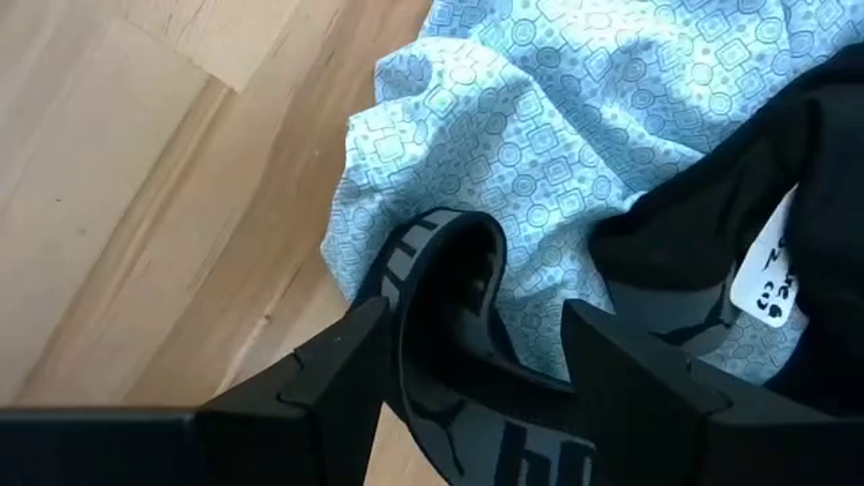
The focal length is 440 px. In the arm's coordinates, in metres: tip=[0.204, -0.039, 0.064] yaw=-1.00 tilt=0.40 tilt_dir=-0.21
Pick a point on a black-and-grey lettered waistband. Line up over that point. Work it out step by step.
Black-and-grey lettered waistband: at (446, 304)
Going straight down, the gripper lands at: (445, 304)
Error right in the picture ≈ 0.001 m
Error up in the picture ≈ -0.001 m
Picture right, in the arm's axes = (cos(yaw), sin(yaw)) = (cos(-1.00), sin(-1.00)) = (0.540, -0.841)
Picture up, in the arm's axes = (-sin(yaw), cos(yaw)) = (0.841, 0.540)
Move = error right × picture right + error up × picture up = 0.001 × (0.540, -0.841) + (-0.001) × (0.841, 0.540) = (0.000, -0.001) m
Target = tip + move = (0.204, -0.039) + (0.000, -0.001) = (0.204, -0.040) m
Distance to move = √(0.000² + (-0.001)²) = 0.001 m
Already lined up (within 0.02 m)? 0.001 < 0.02, so yes
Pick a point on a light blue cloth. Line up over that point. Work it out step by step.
Light blue cloth: at (567, 149)
Going straight down, the gripper lands at: (445, 304)
Error right in the picture ≈ 0.036 m
Error up in the picture ≈ 0.047 m
Picture right, in the arm's axes = (cos(yaw), sin(yaw)) = (cos(-1.00), sin(-1.00)) = (0.540, -0.841)
Picture up, in the arm's axes = (-sin(yaw), cos(yaw)) = (0.841, 0.540)
Move = error right × picture right + error up × picture up = 0.036 × (0.540, -0.841) + 0.047 × (0.841, 0.540) = (0.059, -0.005) m
Target = tip + move = (0.204, -0.039) + (0.059, -0.005) = (0.263, -0.044) m
Distance to move = √(0.059² + (-0.005)²) = 0.059 m
Already lined up (within 0.02 m)? 0.059 ≥ 0.02, so no
